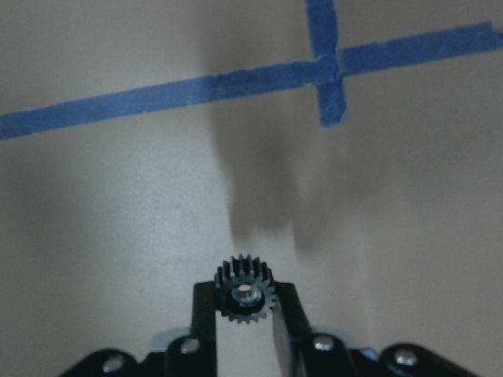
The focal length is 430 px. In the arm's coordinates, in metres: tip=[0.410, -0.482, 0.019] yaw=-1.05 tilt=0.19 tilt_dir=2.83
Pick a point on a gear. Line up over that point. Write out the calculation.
Gear: at (243, 280)
Where the gripper would land: (243, 310)
Offset right in the picture ≈ 0.001 m
Offset up in the picture ≈ 0.013 m
Picture right, in the arm's axes = (cos(yaw), sin(yaw)) = (cos(-1.05), sin(-1.05)) = (0.498, -0.867)
Picture up, in the arm's axes = (-sin(yaw), cos(yaw)) = (0.867, 0.498)
Move = offset right · picture right + offset up · picture up = 0.001 · (0.498, -0.867) + 0.013 · (0.867, 0.498) = (0.012, 0.006) m
Goal = tip + move = (0.410, -0.482) + (0.012, 0.006) = (0.422, -0.476) m
Length of the move = √(0.012² + 0.006²) = 0.013 m
Lined up already (within 0.02 m)? 0.013 < 0.02, so yes
